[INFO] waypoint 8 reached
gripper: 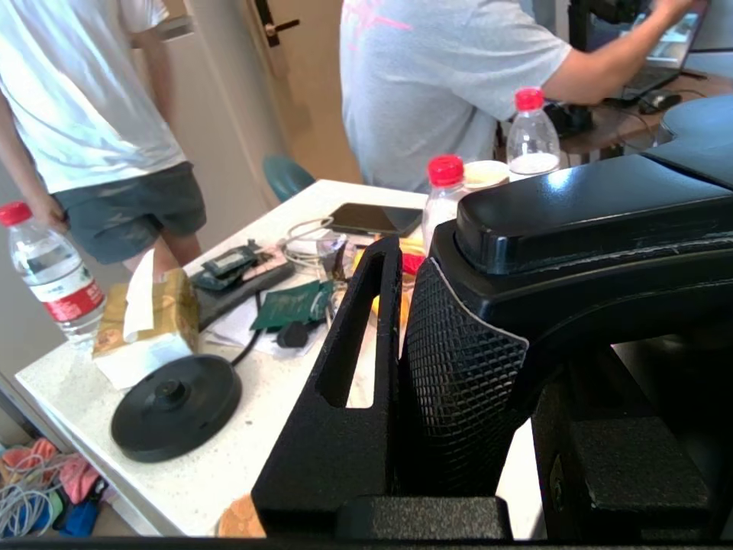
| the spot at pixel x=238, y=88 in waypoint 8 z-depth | 2187 millimetres |
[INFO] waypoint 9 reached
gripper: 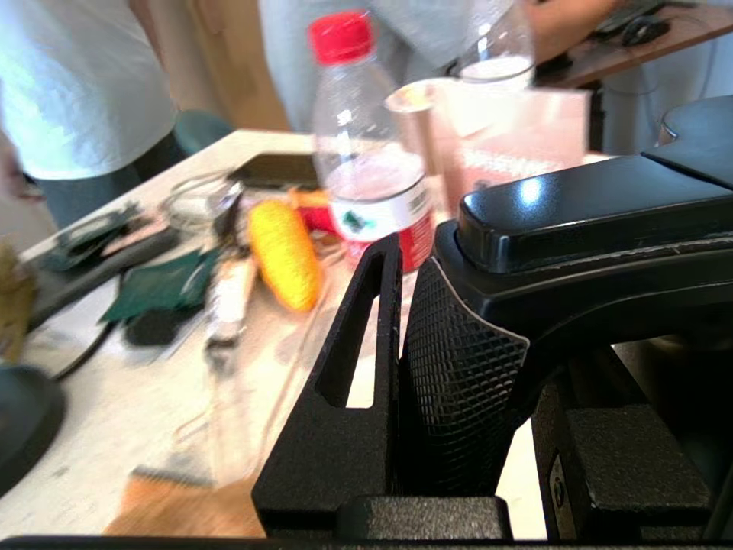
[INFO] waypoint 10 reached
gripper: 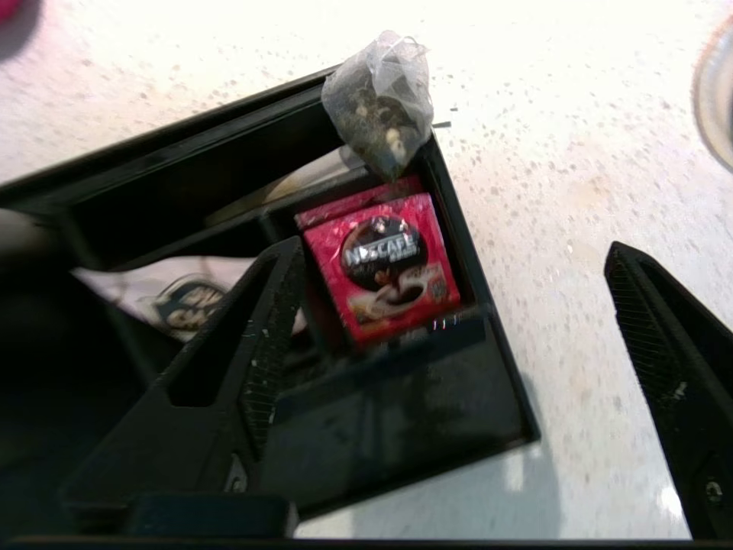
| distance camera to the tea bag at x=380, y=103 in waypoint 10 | 192 millimetres |
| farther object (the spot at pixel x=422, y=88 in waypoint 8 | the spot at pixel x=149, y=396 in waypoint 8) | The spot at pixel x=422, y=88 in waypoint 8 |
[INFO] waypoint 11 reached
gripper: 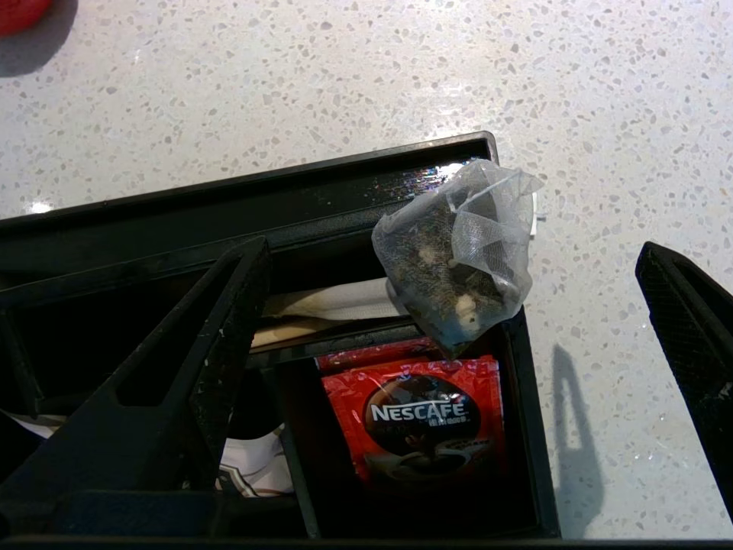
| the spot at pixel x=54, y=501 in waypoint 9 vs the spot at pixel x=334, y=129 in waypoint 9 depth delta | 45 millimetres |
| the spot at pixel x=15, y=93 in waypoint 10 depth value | 320 millimetres |
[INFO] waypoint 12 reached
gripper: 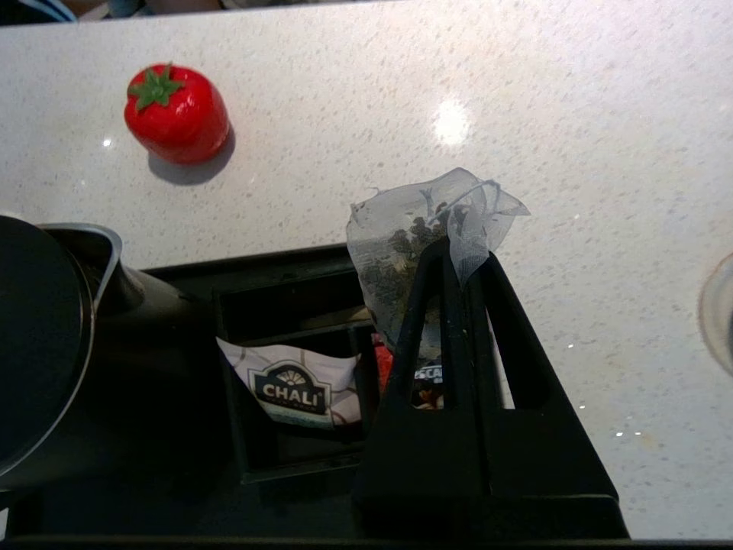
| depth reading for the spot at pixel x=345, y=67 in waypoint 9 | 263 millimetres |
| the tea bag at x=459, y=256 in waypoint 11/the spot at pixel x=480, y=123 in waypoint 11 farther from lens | The spot at pixel x=480, y=123 in waypoint 11 |
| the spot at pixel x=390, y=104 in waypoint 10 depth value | 192 millimetres |
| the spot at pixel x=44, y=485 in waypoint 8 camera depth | 1697 millimetres |
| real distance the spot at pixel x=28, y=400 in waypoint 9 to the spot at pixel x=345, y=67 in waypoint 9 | 331 millimetres |
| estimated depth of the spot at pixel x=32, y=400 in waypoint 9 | 381 millimetres |
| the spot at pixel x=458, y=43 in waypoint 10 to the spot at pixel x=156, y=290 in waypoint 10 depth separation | 69 millimetres |
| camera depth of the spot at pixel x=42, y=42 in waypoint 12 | 508 millimetres |
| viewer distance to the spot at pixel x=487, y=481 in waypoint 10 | 286 millimetres |
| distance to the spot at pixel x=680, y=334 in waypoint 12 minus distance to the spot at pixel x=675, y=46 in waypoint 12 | -52 millimetres |
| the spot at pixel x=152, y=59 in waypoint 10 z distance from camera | 313 millimetres |
